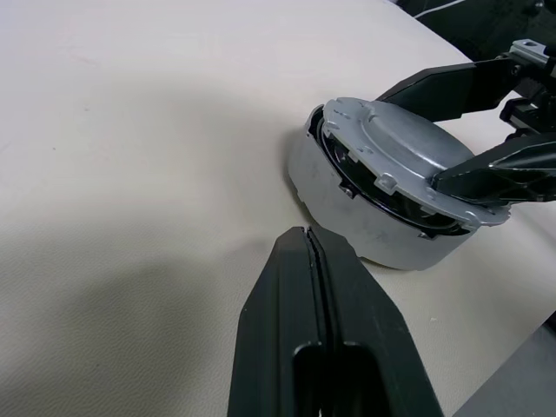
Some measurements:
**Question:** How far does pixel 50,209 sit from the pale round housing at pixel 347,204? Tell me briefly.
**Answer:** Approximately 4.1 inches.

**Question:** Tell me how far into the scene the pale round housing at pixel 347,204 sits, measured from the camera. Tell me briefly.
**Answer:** Roughly 5.3 inches from the viewpoint.

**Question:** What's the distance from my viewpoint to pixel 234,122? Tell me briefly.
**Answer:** Looks like 7.0 inches.

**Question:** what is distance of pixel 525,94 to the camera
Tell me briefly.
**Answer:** 6.7 inches.

